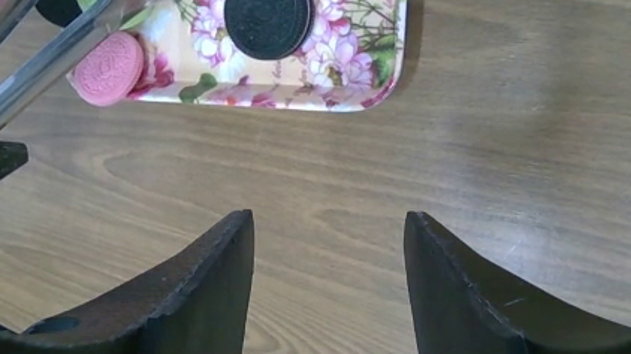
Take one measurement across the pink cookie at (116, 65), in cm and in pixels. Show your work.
True span ≈ 4.5 cm
Endpoints: (84, 98), (140, 42)
Span in pixels = √((140 − 84)² + (98 − 42)²) = 79 px
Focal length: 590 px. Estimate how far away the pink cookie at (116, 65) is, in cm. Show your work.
Distance = focal length × true span / span in pixels = 590 × 4.5 / 79 = 33.6 cm
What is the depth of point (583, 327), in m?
0.075
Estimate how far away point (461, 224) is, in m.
0.263
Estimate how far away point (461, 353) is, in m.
0.089
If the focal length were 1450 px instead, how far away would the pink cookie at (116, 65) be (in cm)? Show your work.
Distance = focal length × true span / span in pixels = 1450 × 4.5 / 79 = 82.6 cm
